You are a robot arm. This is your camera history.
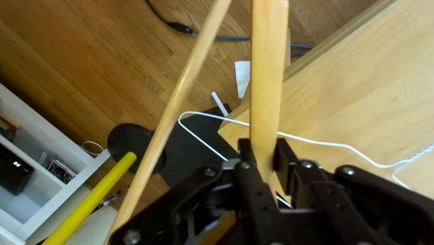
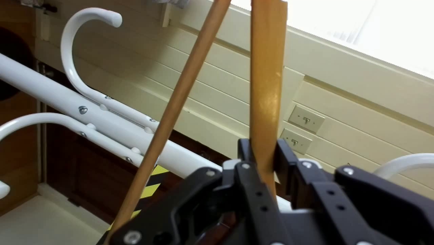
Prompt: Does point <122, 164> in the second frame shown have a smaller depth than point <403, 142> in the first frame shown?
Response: no

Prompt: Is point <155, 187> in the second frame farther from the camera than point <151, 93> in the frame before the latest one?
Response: no

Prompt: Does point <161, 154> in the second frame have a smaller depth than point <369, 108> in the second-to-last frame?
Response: no

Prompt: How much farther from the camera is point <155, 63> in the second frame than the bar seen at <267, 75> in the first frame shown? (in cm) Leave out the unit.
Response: 92.6

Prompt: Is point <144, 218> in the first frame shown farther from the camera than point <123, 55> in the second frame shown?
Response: no

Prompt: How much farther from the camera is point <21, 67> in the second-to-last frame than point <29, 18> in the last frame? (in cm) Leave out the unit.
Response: 19.2

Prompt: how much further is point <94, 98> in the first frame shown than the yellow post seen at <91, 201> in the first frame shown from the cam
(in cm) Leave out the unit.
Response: 29.9

